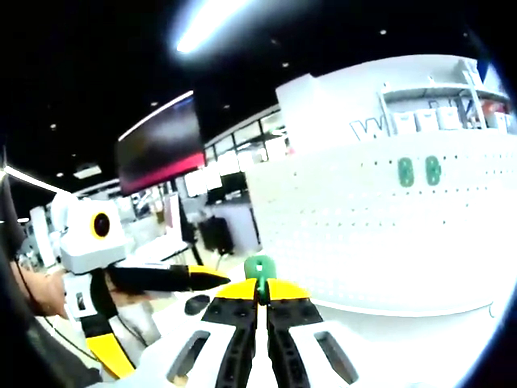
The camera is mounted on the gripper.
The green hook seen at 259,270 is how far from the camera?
0.12 m.

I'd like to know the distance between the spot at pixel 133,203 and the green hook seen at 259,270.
5.10 m.

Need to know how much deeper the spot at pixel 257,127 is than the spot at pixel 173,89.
2.01 m.

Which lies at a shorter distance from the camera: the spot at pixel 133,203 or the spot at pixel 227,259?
The spot at pixel 227,259.

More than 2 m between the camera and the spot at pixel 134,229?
Yep.

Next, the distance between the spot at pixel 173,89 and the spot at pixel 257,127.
2.38 m.

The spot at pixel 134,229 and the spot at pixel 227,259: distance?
3.01 m.

